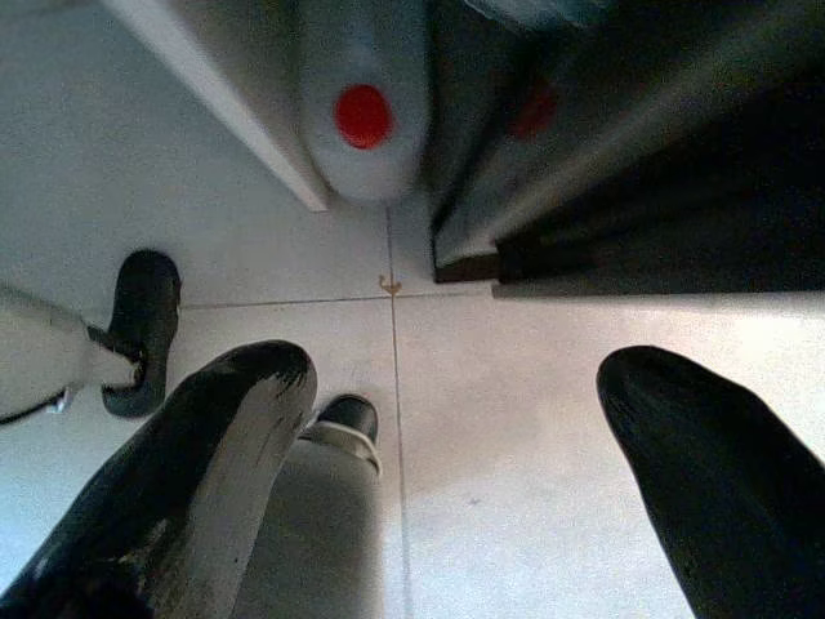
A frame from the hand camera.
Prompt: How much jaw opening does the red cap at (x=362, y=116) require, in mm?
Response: 47 mm

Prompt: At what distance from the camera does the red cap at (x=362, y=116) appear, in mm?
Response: 401 mm

